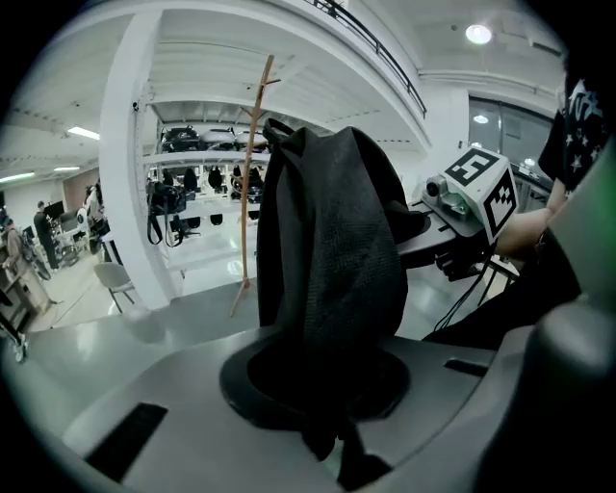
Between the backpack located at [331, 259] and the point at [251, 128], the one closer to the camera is the backpack located at [331, 259].
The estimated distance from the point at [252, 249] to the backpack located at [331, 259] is one hundred forty-one centimetres.
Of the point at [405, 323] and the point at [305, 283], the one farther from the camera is the point at [405, 323].
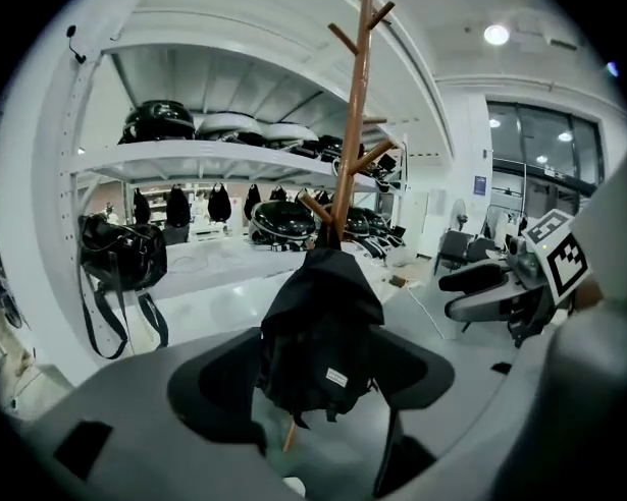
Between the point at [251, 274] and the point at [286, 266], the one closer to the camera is the point at [251, 274].
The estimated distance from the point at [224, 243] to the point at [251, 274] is thirty-eight centimetres.
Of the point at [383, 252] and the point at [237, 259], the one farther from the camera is the point at [383, 252].
